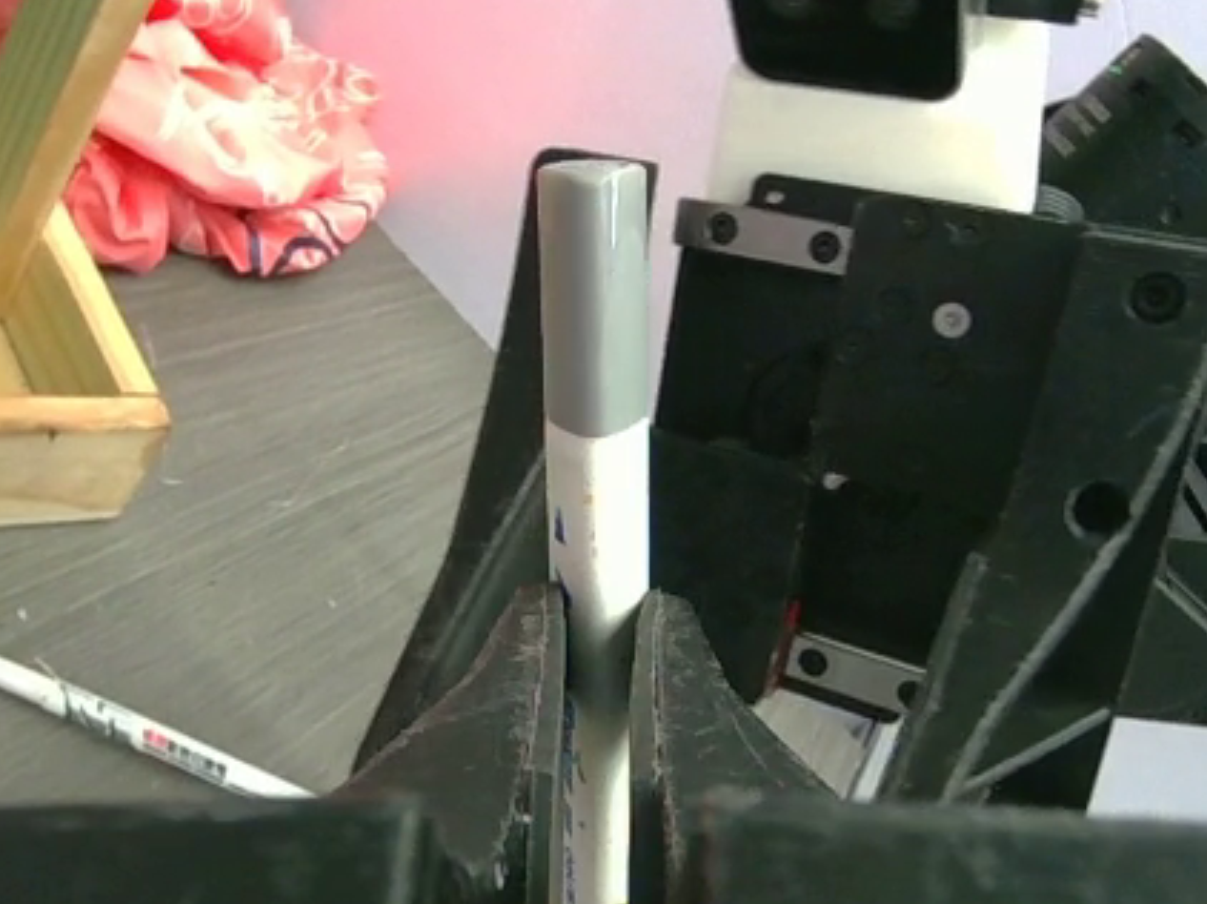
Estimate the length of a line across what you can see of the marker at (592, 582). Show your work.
Actual span ≈ 1.0 cm
Edges: (561, 584), (647, 581)
Span in the image = sqrt((647 - 561)^2 + (584 - 581)^2) = 86 px
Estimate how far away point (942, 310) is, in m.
0.19
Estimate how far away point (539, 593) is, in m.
0.14
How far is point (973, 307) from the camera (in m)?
0.18
